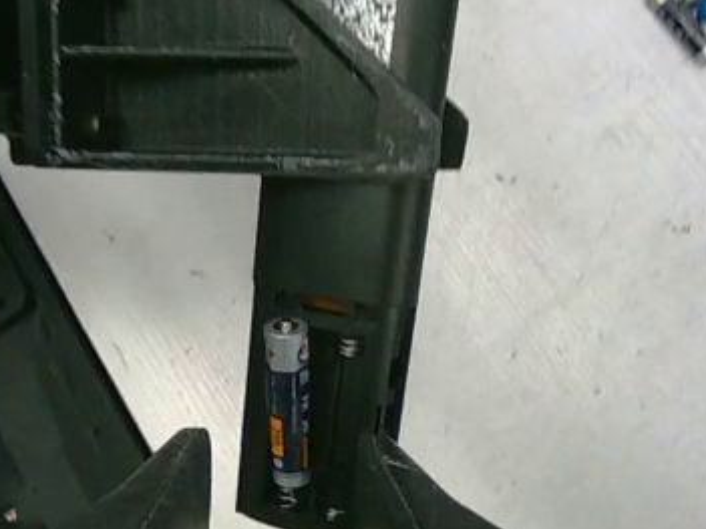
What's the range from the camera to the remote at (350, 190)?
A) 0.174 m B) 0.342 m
A)
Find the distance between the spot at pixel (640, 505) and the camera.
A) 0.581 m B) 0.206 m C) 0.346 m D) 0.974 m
C)
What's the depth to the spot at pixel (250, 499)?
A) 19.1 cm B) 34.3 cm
A)
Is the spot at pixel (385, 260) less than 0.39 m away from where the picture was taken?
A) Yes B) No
A)
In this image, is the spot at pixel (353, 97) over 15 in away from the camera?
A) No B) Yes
A)
